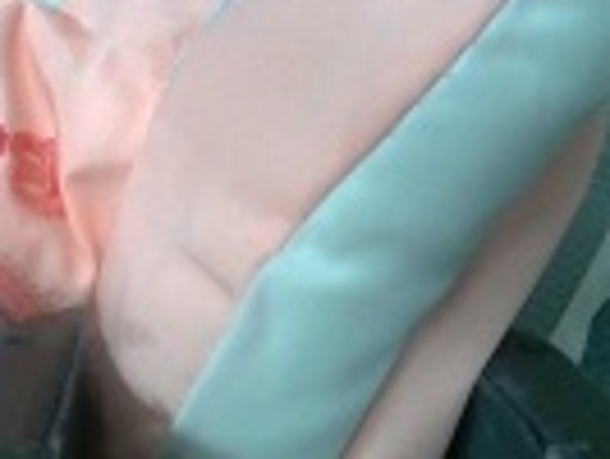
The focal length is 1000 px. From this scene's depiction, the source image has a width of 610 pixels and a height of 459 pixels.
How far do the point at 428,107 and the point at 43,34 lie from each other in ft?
0.124

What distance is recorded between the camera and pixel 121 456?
3.20 inches

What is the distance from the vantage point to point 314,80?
2.88 inches

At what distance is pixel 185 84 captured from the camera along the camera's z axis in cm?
8.0

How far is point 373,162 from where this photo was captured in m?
0.070

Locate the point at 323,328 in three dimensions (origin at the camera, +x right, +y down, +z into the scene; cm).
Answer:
(0.1, 0.7, 7.4)

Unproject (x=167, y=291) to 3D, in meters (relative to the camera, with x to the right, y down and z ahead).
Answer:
(-0.011, 0.005, 0.078)

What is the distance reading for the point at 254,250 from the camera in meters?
0.073

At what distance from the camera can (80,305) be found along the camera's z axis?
0.087 metres

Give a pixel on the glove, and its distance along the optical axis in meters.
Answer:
[272, 218], 0.073 meters

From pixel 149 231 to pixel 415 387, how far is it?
25 millimetres

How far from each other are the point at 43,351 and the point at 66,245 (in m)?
0.011

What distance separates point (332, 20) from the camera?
0.242 feet

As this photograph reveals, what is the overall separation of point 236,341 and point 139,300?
0.010 m

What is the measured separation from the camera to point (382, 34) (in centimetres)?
7.1
